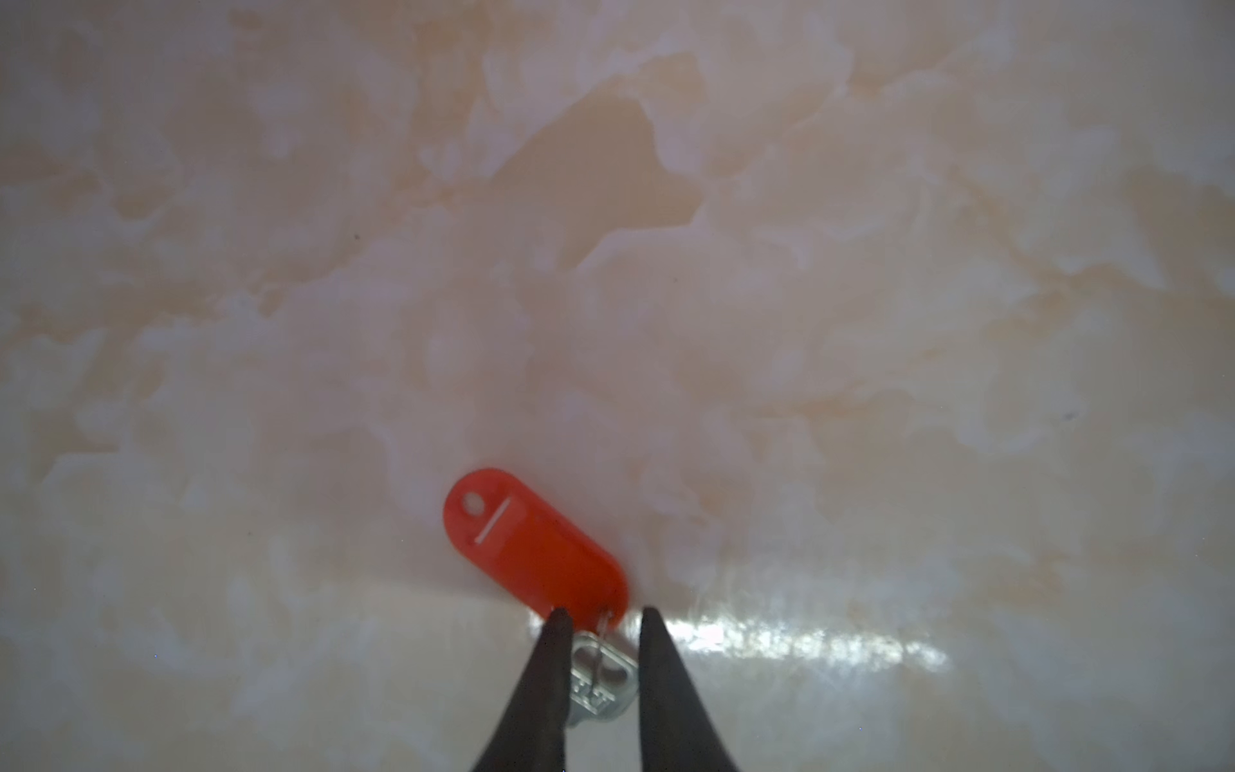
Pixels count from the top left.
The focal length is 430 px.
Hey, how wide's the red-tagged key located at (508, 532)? 0.022 metres
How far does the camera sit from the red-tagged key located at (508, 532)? 0.100 metres
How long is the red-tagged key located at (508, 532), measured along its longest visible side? 0.049 metres
